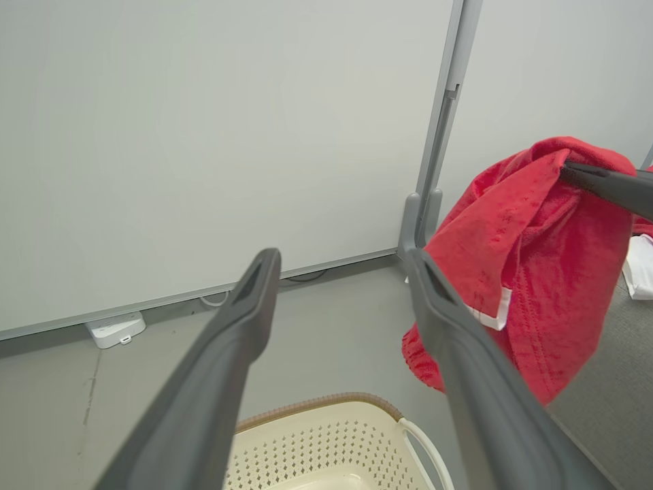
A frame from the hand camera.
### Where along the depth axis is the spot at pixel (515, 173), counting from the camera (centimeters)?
19cm

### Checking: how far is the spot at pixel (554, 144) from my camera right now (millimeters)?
184mm

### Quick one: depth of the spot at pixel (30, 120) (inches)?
19in

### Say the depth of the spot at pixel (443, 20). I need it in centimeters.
62cm

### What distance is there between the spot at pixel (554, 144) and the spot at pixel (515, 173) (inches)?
1in

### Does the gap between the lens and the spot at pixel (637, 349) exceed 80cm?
no

